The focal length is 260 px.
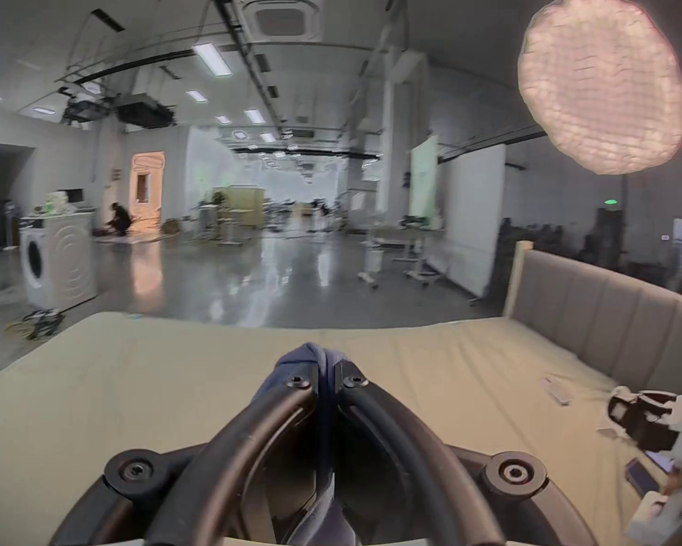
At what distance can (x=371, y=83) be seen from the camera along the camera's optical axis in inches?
226.92

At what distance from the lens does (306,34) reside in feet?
8.130

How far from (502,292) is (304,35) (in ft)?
13.350

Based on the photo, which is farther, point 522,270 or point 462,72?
point 462,72

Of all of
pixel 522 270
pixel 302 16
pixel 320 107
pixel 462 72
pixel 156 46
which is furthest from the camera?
pixel 320 107

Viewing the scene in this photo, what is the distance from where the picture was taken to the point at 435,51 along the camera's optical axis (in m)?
4.577

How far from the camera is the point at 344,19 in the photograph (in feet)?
12.303

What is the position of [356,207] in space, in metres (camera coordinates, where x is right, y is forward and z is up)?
(0.432, 7.025, 1.771)

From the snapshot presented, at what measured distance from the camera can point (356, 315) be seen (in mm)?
2460

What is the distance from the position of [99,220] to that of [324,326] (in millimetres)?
6789

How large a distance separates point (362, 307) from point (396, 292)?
2.277 ft

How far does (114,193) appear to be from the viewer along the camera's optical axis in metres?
5.087

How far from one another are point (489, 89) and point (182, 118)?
9.094 meters

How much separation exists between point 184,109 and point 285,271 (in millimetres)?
5920

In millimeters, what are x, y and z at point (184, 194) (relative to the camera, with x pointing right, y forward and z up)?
(-3986, 5747, 1953)

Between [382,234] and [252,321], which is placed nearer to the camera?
[252,321]

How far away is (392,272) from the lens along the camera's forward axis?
4016 millimetres

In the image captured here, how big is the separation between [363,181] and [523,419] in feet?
23.324

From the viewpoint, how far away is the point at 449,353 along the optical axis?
0.896 m

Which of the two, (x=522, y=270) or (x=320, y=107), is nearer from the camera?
(x=522, y=270)

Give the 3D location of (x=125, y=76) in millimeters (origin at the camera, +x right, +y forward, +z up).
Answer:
(-5553, 3922, 4955)

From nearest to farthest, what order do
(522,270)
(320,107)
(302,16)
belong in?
(522,270) → (302,16) → (320,107)

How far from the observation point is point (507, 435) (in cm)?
49.1
